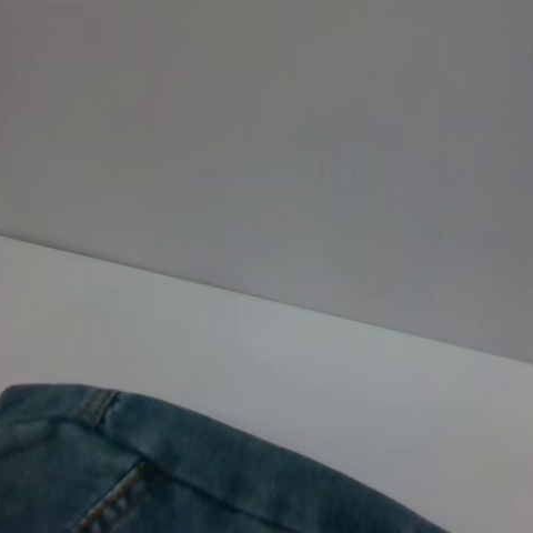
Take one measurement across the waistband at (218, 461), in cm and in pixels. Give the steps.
Real size ~ 3.4 cm
Edges: (207, 494), (230, 428)
Apparent size = sqrt((230 - 207)**2 + (494 - 428)**2) = 70 px
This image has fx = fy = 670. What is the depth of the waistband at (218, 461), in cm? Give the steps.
Depth = focal length * real size / apparent size = 670 * 3.4 / 70 = 32.5 cm
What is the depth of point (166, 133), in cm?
45.3
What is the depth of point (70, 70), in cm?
46.6
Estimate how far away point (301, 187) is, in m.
0.42
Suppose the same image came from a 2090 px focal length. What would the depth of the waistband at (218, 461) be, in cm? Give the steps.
Depth = focal length * real size / apparent size = 2090 * 3.4 / 70 = 101.5 cm
